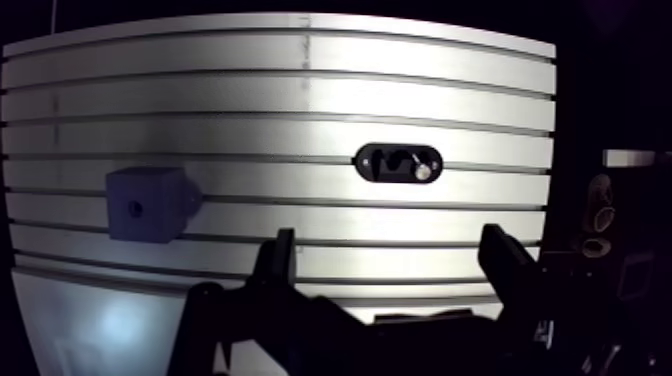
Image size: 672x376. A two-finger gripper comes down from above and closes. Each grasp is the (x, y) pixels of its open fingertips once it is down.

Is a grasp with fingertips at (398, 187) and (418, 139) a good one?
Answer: Yes

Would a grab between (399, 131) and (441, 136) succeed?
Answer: No

